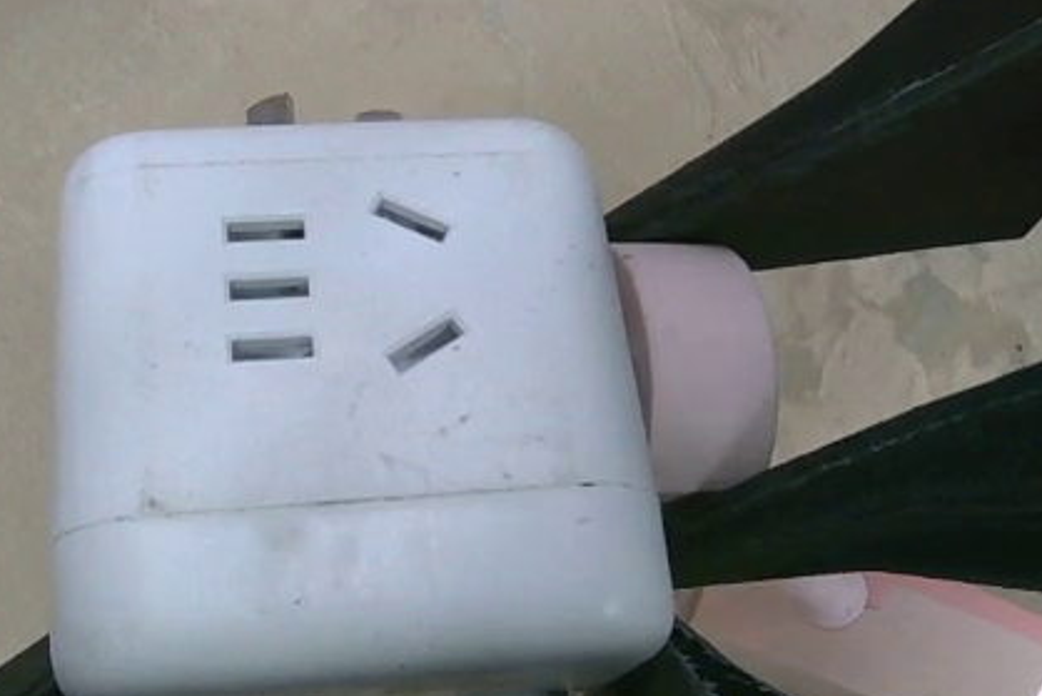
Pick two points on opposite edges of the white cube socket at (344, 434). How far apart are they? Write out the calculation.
True size ≈ 5.3 cm
Edge pixels: (58, 447), (639, 421)
Apparent size = √((639 - 58)² + (447 - 421)²) = 582 px
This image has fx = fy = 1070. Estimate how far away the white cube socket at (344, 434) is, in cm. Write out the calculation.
Depth = focal length · true size / apparent size = 1070 · 5.3 / 582 = 9.7 cm
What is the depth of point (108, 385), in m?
0.097
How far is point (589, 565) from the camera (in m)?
0.095
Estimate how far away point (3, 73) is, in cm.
26.8
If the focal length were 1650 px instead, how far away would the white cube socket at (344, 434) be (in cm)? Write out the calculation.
Depth = focal length · true size / apparent size = 1650 · 5.3 / 582 = 15.0 cm
